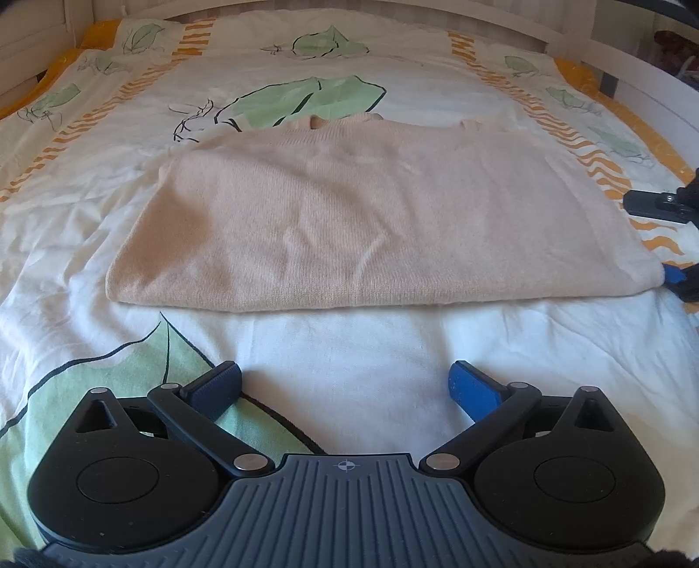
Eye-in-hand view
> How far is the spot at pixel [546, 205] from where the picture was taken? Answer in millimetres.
Approximately 210 millimetres.
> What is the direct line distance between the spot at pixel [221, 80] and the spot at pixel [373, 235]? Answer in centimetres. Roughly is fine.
About 55 centimetres.
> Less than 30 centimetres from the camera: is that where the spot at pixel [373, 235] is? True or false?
True.
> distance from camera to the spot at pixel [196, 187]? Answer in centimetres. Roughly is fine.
Roughly 21 centimetres from the viewpoint.
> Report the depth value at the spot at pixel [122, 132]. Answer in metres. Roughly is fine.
Around 0.34 metres.
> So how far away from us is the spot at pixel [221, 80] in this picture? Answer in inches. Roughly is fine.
Estimated at 20 inches.
